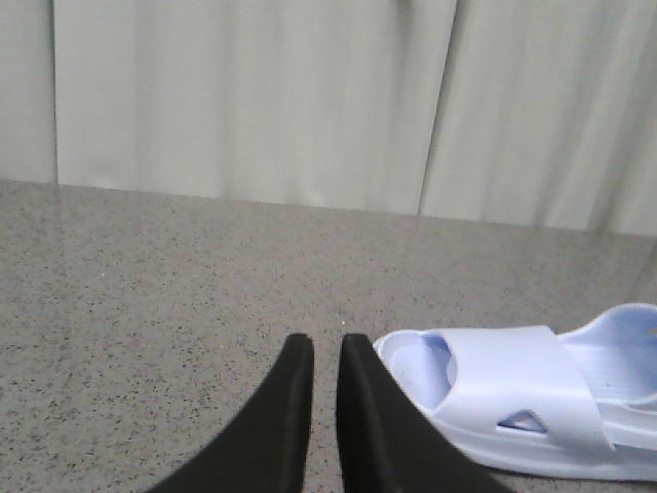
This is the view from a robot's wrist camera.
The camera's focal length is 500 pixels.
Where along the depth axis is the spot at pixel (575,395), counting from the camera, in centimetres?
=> 28.9 centimetres
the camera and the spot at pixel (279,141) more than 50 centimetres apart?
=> Yes
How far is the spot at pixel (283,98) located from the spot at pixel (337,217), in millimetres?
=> 155 millimetres
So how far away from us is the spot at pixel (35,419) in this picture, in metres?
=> 0.281 metres
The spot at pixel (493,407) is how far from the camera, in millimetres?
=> 292 millimetres
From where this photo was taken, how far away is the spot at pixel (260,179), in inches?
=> 24.6 inches
